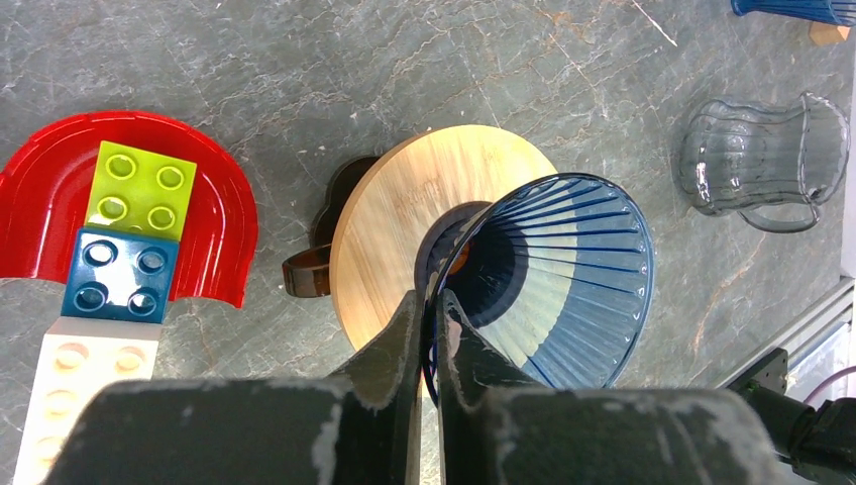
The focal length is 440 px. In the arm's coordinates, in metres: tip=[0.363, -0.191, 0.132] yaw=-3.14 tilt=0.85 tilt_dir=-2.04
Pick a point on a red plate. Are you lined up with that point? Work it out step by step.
Red plate: pixel (45, 177)
Where the gripper would land if it went straight down: (402, 284)
Gap right in the image ≈ -0.121 m
Gap up in the image ≈ 0.041 m
Image right, in the arm's axes = (cos(yaw), sin(yaw)) = (cos(-3.14), sin(-3.14)) = (-1.000, -0.002)
Image up, in the arm's axes = (-sin(yaw), cos(yaw)) = (0.002, -1.000)
Move = gap right × image right + gap up × image up = -0.121 × (-1.000, -0.002) + 0.041 × (0.002, -1.000) = (0.121, -0.041) m
New position = tip + move = (0.363, -0.191) + (0.121, -0.041) = (0.484, -0.232) m
Distance to move = √(0.121² + (-0.041)²) = 0.128 m
Lined up (within 0.02 m)? 0.128 ≥ 0.02, so no
